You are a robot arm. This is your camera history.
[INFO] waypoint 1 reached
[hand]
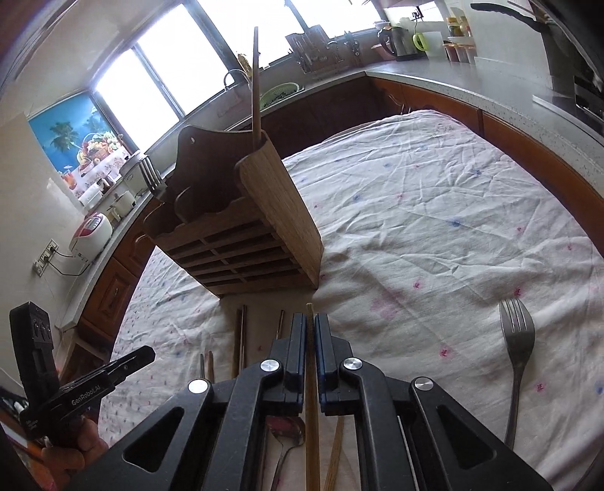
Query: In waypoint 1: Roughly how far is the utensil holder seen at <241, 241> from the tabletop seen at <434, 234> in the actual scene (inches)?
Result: Straight line: 7.1 inches.
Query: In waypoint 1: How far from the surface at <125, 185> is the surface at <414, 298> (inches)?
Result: Close to 86.7 inches.
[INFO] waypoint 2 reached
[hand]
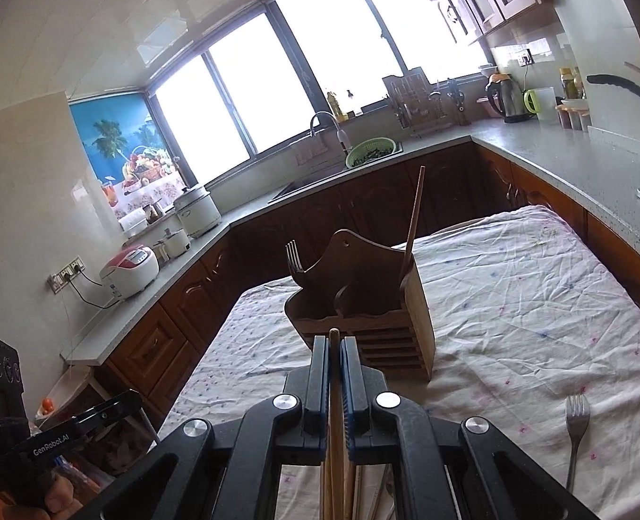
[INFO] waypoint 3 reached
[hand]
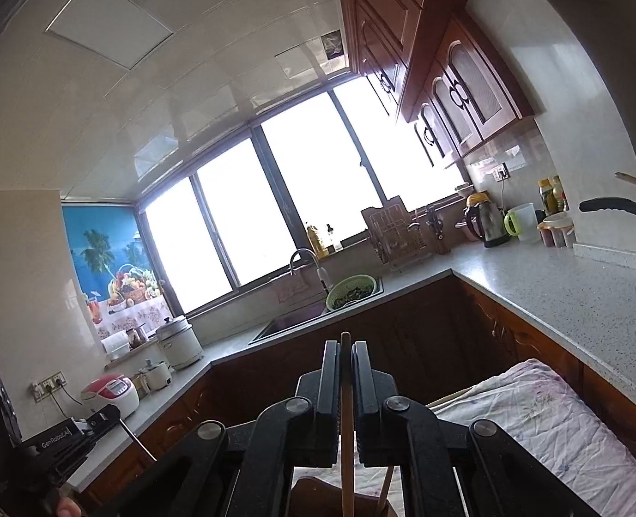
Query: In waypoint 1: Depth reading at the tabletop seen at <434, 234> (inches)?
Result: It's about 8.0 inches away.
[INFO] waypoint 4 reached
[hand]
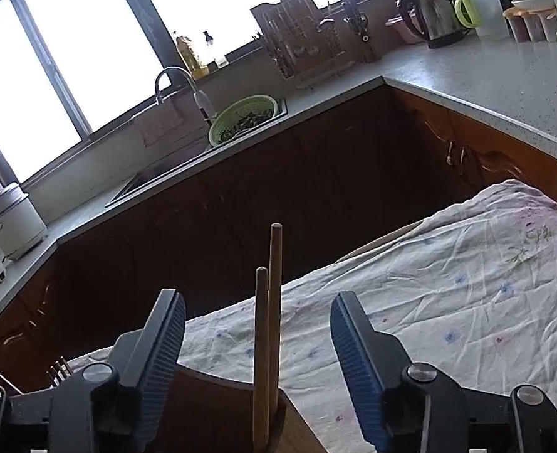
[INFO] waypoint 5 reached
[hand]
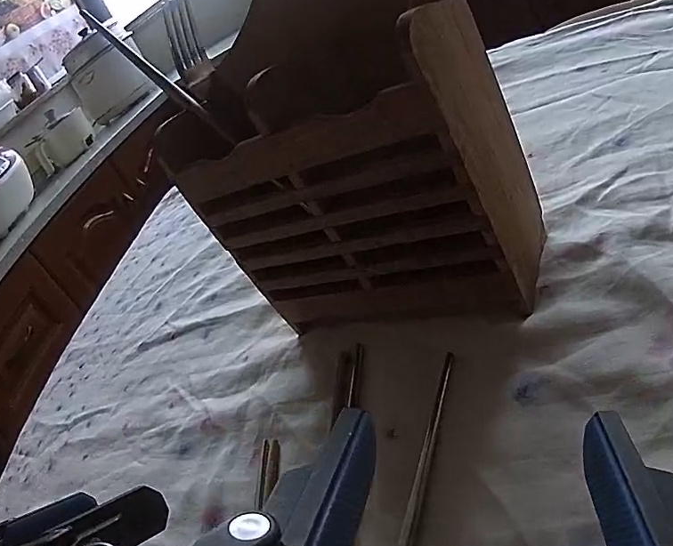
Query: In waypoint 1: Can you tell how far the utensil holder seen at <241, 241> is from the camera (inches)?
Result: Around 7.6 inches.
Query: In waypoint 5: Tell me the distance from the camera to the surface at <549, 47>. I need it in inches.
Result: The depth is 17.3 inches.
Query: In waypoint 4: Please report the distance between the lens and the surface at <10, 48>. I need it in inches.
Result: Estimated at 68.2 inches.
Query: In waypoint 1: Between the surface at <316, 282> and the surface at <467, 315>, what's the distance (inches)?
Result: Looks like 5.6 inches.
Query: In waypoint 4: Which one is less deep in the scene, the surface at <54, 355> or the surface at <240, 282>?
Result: The surface at <54, 355>.
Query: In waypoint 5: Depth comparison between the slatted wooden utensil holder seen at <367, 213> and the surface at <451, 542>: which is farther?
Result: Looks like the slatted wooden utensil holder seen at <367, 213>.
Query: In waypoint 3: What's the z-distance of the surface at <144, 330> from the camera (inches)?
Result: It's 73.0 inches away.
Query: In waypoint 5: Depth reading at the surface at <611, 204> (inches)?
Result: Approximately 9.9 inches.
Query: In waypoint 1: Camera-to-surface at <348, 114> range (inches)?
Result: Roughly 43.2 inches.
